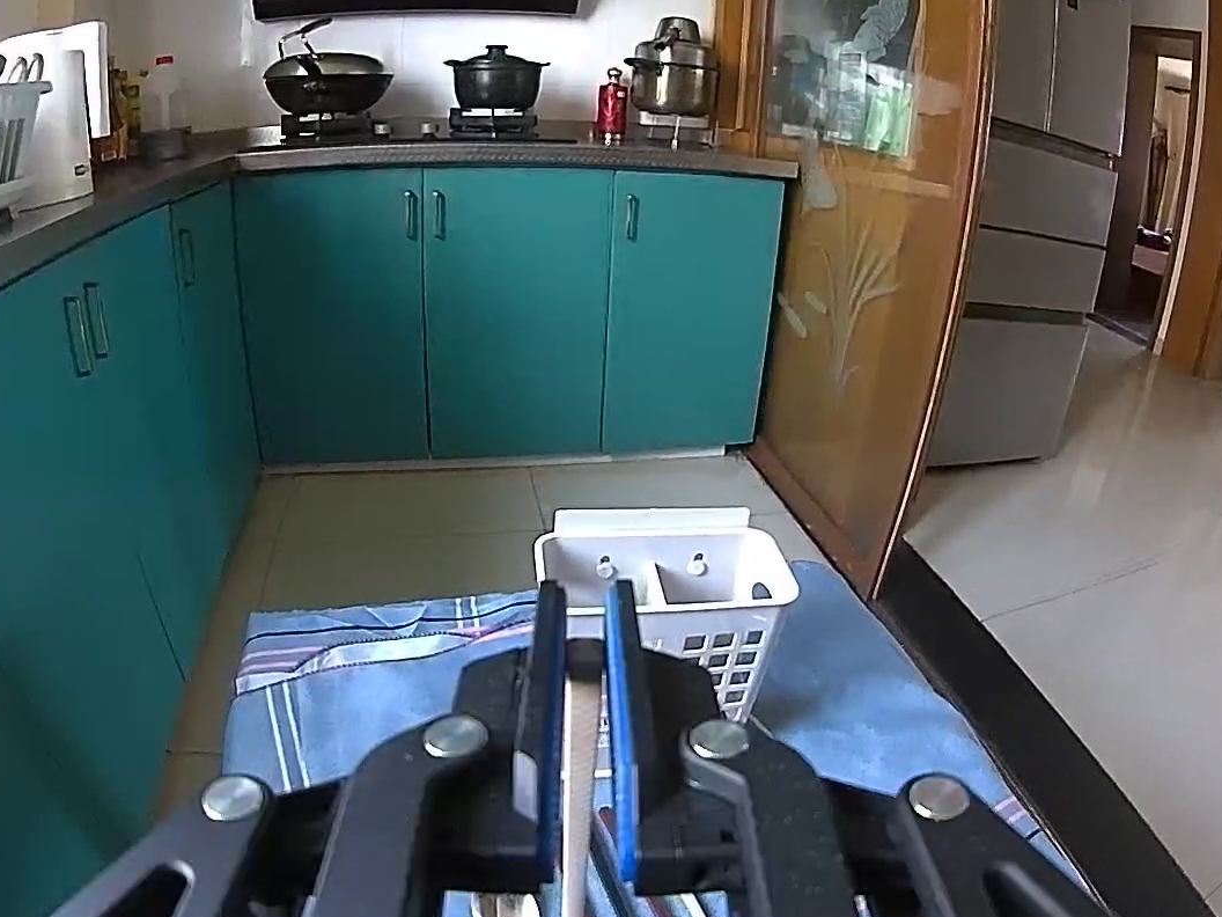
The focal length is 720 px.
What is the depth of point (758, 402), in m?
1.833
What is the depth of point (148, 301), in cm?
92.2
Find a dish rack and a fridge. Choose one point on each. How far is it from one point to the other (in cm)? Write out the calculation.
Dish rack: pixel (712, 585), depth ≈ 44.7 cm
Fridge: pixel (1059, 36), depth ≈ 133.8 cm
Difference across the image ≈ 159.0 cm
Depth difference = 133.8 − 44.7 = 89.1 cm
Distance = √(difference across the image² + depth difference²) = √(159.0² + 89.1²) = 182.3 cm
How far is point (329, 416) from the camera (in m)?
1.595
